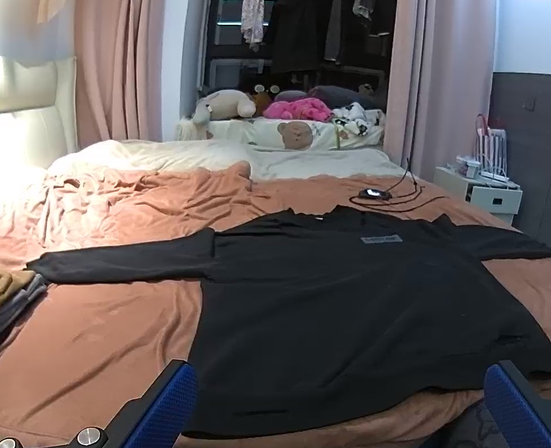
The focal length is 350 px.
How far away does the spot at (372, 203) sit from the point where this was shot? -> roughly 91 cm
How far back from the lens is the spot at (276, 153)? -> roughly 171 cm
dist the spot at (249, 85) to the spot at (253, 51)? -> roughly 30 cm
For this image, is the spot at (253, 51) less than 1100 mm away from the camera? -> no
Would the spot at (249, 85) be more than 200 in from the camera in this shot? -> no
